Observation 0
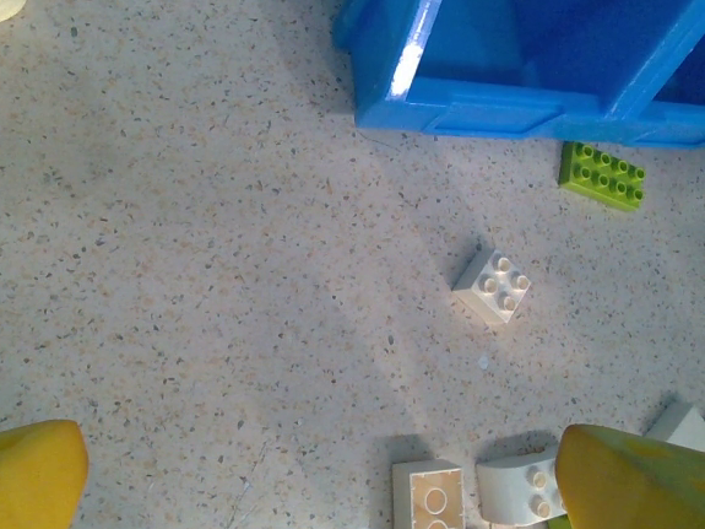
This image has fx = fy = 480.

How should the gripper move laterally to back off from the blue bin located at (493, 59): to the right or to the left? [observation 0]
Left

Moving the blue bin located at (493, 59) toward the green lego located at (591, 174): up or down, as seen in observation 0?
Down

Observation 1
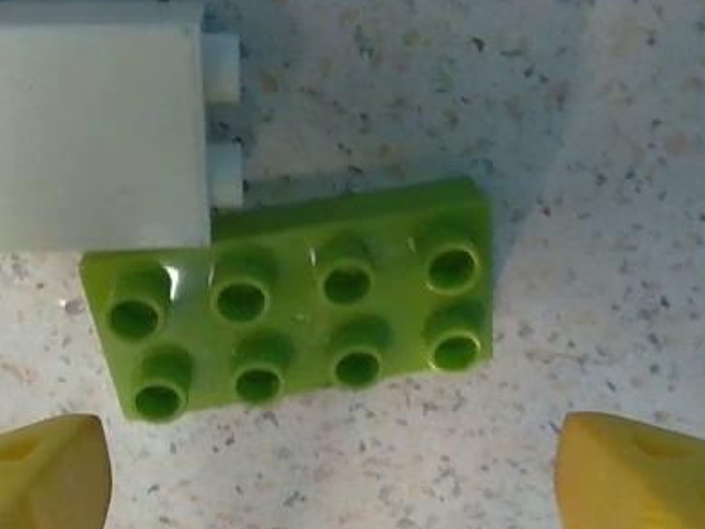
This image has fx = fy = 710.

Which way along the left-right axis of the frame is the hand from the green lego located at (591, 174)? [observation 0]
Left

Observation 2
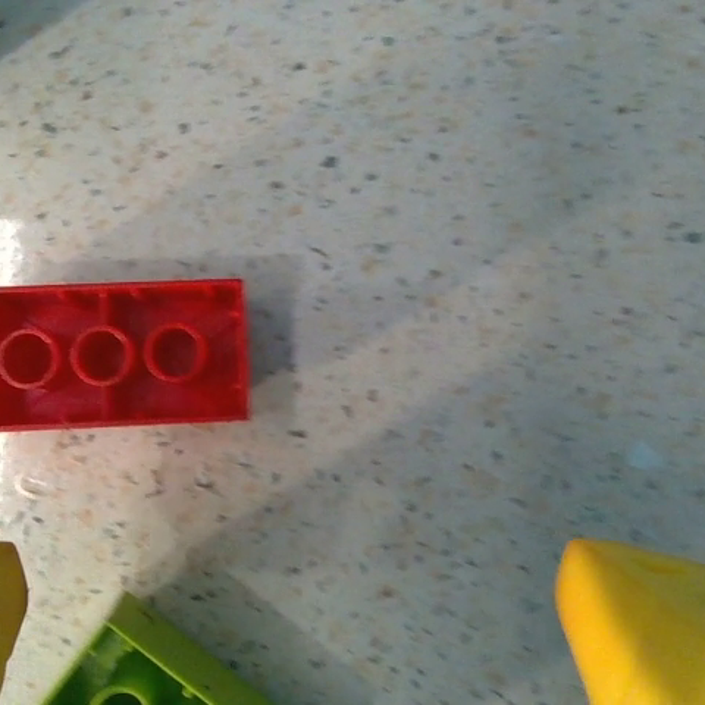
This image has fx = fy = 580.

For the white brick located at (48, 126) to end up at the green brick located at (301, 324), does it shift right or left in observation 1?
Right

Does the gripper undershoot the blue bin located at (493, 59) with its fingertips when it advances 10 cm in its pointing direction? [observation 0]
Yes

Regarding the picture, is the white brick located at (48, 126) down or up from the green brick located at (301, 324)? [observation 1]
Up

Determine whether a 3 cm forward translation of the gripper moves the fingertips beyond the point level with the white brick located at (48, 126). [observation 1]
Yes

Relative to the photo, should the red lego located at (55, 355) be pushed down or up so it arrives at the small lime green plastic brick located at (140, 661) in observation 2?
Down

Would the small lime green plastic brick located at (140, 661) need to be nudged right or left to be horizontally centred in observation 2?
Right

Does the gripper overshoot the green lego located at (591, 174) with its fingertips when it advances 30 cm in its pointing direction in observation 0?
Yes

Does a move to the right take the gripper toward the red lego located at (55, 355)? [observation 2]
No

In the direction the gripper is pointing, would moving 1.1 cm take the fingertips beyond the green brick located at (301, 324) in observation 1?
No

